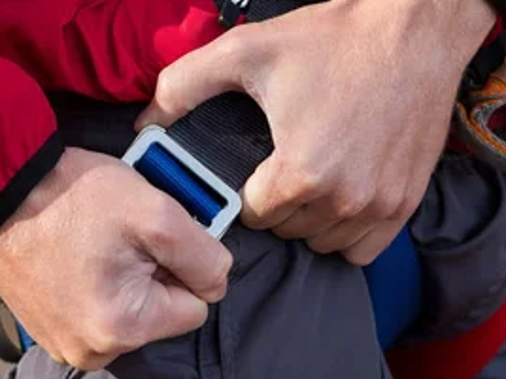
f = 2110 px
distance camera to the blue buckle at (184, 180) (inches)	37.8
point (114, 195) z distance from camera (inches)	36.5
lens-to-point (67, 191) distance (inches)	36.6
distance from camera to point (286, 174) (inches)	37.2
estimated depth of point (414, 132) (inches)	38.3
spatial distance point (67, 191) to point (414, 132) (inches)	6.4
